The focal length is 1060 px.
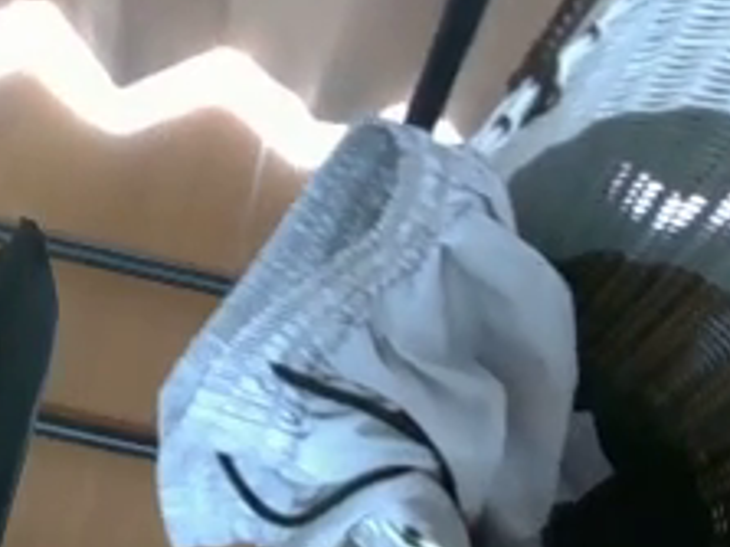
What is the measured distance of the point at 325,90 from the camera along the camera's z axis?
97.8 centimetres

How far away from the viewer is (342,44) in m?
0.949

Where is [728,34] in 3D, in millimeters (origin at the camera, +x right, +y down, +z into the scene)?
(234, -153, 686)

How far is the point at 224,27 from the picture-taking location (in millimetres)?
957

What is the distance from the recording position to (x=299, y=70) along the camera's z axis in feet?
3.218

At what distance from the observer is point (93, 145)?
0.929 meters

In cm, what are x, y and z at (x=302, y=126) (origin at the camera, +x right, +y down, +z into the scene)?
(-5.6, -13.3, 97.3)

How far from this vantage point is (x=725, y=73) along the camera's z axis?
2.335ft

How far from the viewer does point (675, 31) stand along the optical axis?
0.671m

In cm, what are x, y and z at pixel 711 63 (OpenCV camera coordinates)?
(23.0, -13.8, 70.7)

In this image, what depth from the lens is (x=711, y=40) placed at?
691 mm

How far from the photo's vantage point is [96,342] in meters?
0.848
